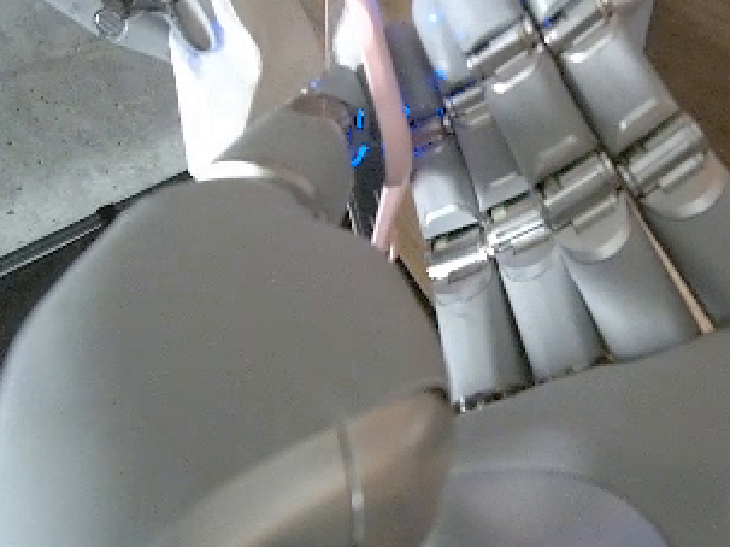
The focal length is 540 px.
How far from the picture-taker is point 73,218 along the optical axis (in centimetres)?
98.7

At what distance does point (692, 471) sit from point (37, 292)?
0.93 metres

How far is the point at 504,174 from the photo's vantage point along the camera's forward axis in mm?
102

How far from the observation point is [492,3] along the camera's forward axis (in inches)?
3.75

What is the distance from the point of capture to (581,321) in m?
0.09

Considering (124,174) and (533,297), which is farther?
(124,174)

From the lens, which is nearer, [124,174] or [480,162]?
[480,162]

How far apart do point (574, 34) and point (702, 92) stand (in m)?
0.11

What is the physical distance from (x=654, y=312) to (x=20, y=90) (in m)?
0.94

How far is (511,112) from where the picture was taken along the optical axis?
3.76 inches

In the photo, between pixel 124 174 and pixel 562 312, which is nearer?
pixel 562 312

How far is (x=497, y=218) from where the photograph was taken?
10.2cm

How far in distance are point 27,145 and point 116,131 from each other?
0.11 metres

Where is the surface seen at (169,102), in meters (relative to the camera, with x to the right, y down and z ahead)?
(-0.292, -0.250, 0.927)

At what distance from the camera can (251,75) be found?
0.32 meters

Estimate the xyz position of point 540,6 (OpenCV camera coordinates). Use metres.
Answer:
(0.034, -0.048, 0.096)

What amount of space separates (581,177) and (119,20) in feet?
0.95

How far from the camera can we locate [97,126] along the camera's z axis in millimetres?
914

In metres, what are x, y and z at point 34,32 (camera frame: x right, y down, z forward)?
(-0.415, -0.293, 0.809)

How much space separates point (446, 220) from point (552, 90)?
0.105ft

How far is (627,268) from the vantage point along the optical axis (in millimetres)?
85
